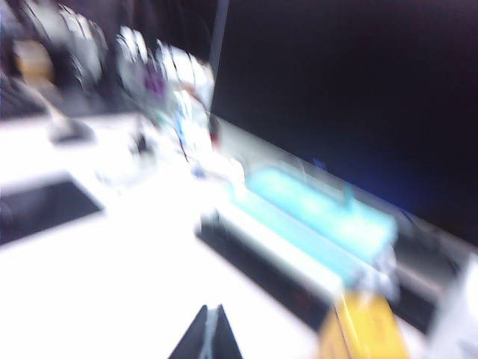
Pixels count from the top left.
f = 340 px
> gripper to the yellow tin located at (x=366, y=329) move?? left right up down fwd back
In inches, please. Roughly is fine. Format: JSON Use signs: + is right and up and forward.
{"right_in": 5, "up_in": -9, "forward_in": 6}
